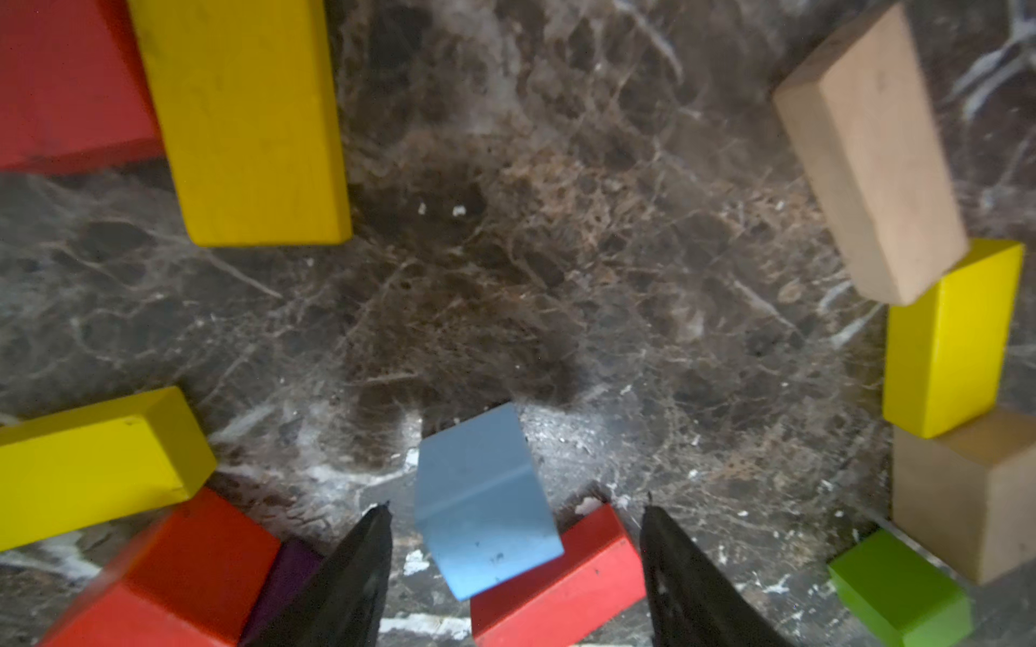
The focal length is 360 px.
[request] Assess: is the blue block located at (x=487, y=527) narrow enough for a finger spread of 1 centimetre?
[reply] No.
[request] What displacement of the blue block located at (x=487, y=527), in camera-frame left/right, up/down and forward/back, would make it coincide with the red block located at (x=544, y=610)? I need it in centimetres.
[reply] Right: 1.6 centimetres; down: 4.4 centimetres; forward: 3.4 centimetres.
